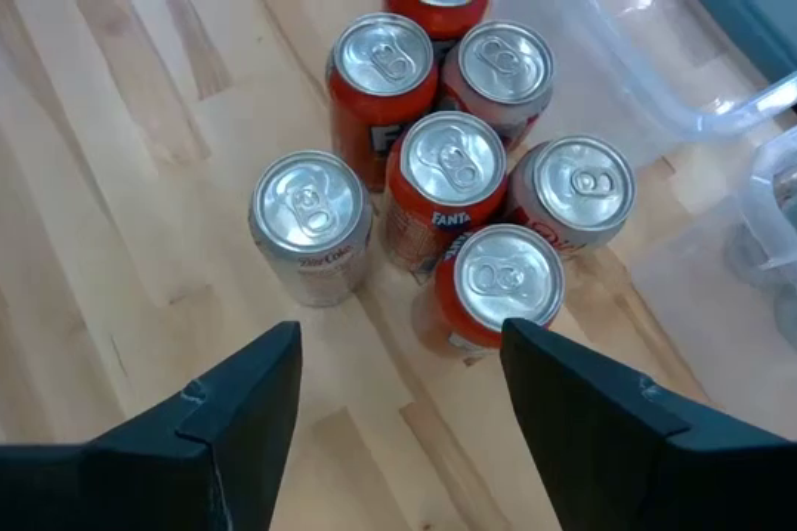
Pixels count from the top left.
Operator: Compared with the silver can located at x=572, y=185, is the gripped can located at x=309, y=206 on the right or the left in the picture?
Robot: Left.
Operator: Is the width of the silver can located at x=572, y=185 larger than 100 mm?
Robot: No.
